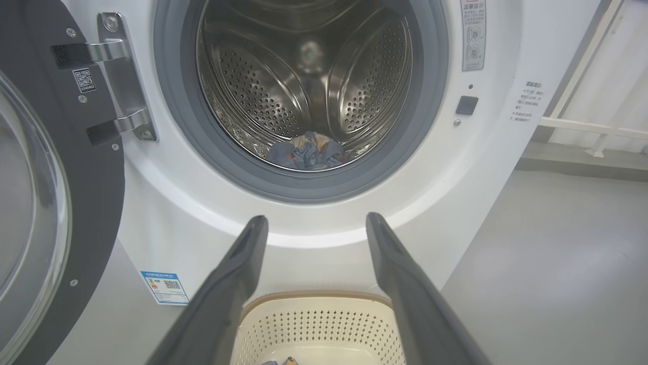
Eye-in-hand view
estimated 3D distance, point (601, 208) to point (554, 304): 72 cm
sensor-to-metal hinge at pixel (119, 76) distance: 26 cm
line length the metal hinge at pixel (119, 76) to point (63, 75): 7 cm
